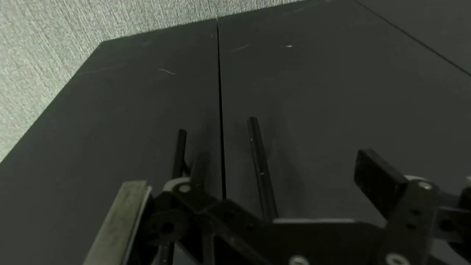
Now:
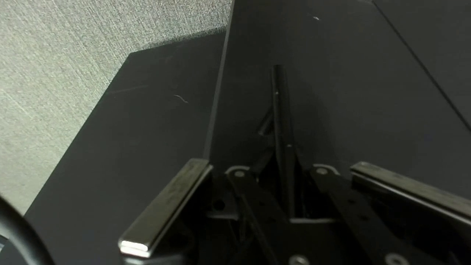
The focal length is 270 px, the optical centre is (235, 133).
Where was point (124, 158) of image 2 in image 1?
[108, 125]
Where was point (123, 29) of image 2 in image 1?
[93, 19]
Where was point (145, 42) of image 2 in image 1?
[117, 34]
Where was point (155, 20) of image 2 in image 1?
[129, 10]
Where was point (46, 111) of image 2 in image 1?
out of view
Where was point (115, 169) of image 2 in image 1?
[98, 136]
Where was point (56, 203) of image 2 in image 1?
[22, 174]
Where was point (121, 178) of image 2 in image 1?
[107, 143]
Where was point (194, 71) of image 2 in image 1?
[177, 50]
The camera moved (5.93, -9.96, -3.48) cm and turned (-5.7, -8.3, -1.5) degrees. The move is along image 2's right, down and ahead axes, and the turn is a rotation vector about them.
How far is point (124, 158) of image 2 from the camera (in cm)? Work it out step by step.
In image 1: (108, 125)
Lens distortion: small
Without the rotation = (108, 125) rotated by (5.7, 8.3, 1.5) degrees = (153, 96)
Disparity in y = 96 − 158 = -62 px
Pixels from centre = 96 − 133 = -37 px
Depth = (focal length × move down − pixels from centre × move ahead) ÷ disparity = (270 × (-9.96) − (-37) × (-3.48)) ÷ (-62) = (-2689.2 − 128.76) ÷ (-62) = -2817.96 ÷ (-62) = 45.5 cm
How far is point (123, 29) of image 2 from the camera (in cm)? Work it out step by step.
In image 1: (93, 19)
Lens distortion: small
Without the rotation = (93, 19) rotated by (5.7, 8.3, 1.5) degrees = (138, -9)
Disparity in y = -9 − 29 = -38 px
Pixels from centre = -9 − 133 = -142 px
Depth = (focal length × move down − pixels from centre × move ahead) ÷ disparity = (270 × (-9.96) − (-142) × (-3.48)) ÷ (-38) = (-2689.2 − 494.16) ÷ (-38) = -3183.36 ÷ (-38) = 83.8 cm
